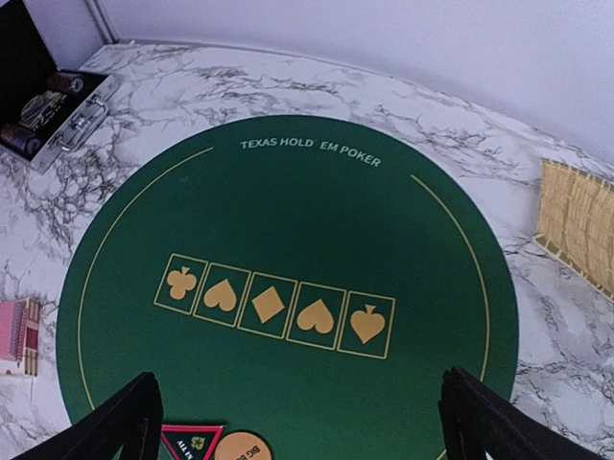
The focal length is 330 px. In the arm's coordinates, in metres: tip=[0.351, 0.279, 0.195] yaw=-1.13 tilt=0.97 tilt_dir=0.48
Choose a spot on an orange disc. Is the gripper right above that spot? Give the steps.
Orange disc: at (240, 445)
Going straight down, the gripper lands at: (315, 397)
Gap right in the picture: about -0.063 m
Gap up in the picture: about -0.043 m
Picture right, in the arm's axes = (cos(yaw), sin(yaw)) = (cos(-1.13), sin(-1.13)) = (0.427, -0.904)
Picture up, in the arm's axes = (-sin(yaw), cos(yaw)) = (0.904, 0.427)
Move = gap right * picture right + gap up * picture up = -0.063 * (0.427, -0.904) + (-0.043) * (0.904, 0.427) = (-0.066, 0.039) m
New position = tip + move = (0.351, 0.279) + (-0.066, 0.039) = (0.285, 0.318) m
Length of the move = sqrt((-0.066)^2 + 0.039^2) = 0.077 m
Lined up (within 0.02 m)? 0.077 >= 0.02, so no
